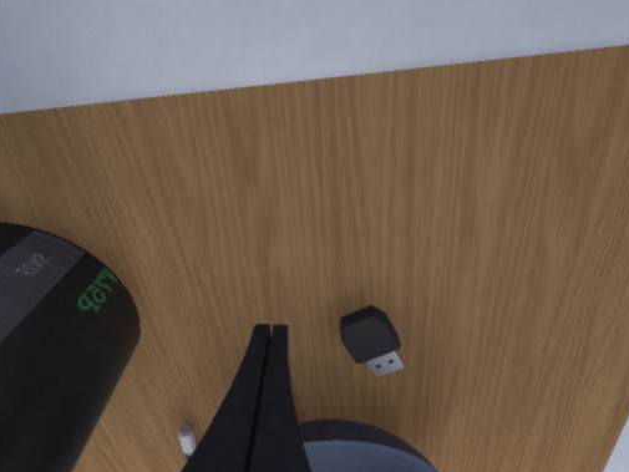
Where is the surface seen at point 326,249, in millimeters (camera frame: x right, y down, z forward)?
(4, 5, 132)

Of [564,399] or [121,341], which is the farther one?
[564,399]

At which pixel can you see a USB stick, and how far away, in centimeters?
(371,340), 14.2 centimeters

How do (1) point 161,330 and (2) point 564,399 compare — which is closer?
(1) point 161,330

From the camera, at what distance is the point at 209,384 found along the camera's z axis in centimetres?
16.4

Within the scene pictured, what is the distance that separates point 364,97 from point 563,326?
0.12 meters

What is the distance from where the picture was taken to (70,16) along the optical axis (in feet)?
0.32

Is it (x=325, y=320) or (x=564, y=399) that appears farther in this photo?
(x=564, y=399)

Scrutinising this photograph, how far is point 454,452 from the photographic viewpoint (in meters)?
0.19

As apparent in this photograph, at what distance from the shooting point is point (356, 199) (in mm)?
123

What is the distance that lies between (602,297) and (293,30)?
5.66 inches

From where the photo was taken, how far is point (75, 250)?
123 mm

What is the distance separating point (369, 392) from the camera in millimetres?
168

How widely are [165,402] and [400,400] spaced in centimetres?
10.4

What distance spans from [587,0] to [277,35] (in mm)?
79

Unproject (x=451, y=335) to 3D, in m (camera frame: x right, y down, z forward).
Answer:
(0.054, 0.039, 0.153)

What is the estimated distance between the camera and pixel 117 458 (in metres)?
0.19

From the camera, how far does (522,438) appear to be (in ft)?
0.61
